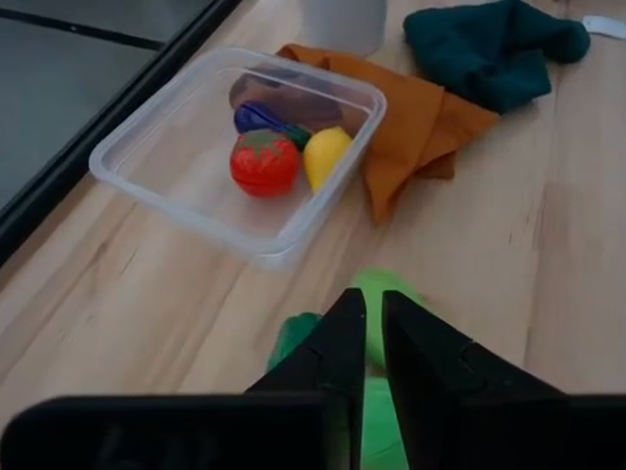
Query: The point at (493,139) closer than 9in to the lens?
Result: no
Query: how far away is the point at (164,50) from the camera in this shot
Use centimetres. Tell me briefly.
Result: The point at (164,50) sits 46.5cm from the camera.
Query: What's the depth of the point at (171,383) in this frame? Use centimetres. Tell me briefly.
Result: Looking through the camera, the point at (171,383) is about 27.9cm away.
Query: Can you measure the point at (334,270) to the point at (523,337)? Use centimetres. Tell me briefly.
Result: The straight-line distance between the point at (334,270) and the point at (523,337) is 13.9cm.
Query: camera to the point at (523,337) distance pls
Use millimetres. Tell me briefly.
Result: The distance from the camera to the point at (523,337) is 277mm.
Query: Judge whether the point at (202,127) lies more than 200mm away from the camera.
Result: yes
